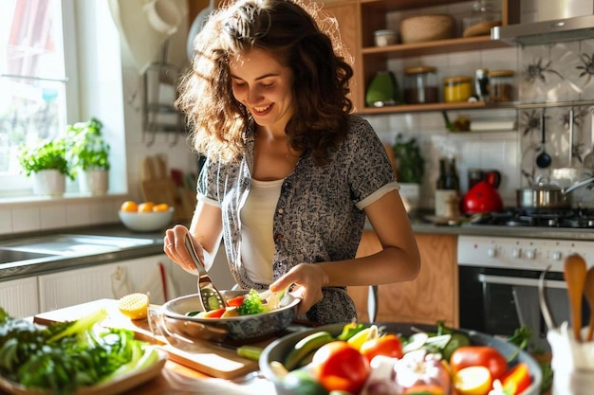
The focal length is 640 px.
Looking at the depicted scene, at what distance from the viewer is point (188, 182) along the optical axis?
132 inches

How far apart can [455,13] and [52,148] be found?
79.9 inches

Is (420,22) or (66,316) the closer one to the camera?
(66,316)

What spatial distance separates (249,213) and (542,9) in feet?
6.72

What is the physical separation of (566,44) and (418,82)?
705mm

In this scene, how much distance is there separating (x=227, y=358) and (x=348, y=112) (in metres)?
0.70

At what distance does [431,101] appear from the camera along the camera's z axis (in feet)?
10.6

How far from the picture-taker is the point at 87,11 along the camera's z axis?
3090mm

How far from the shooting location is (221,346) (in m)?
1.12

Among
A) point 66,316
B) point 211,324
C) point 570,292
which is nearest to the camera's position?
point 570,292

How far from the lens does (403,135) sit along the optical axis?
3418 mm

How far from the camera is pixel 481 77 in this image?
3.00 m

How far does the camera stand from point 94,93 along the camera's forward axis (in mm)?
3109

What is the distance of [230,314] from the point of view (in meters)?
1.13

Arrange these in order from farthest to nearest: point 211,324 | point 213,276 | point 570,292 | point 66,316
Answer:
point 213,276 → point 66,316 → point 211,324 → point 570,292

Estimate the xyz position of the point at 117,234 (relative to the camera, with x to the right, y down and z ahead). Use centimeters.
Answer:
(-77, 16, 275)

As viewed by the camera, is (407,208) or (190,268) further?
(407,208)

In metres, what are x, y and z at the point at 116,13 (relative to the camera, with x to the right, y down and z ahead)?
(-0.83, -0.85, 2.95)

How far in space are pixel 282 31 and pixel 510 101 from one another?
6.50 feet

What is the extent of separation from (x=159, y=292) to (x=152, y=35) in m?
1.33

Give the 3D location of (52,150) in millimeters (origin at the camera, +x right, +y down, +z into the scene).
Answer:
(-1057, -205, 2773)

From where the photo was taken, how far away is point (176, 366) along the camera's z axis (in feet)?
3.56

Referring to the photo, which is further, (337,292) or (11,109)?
(11,109)
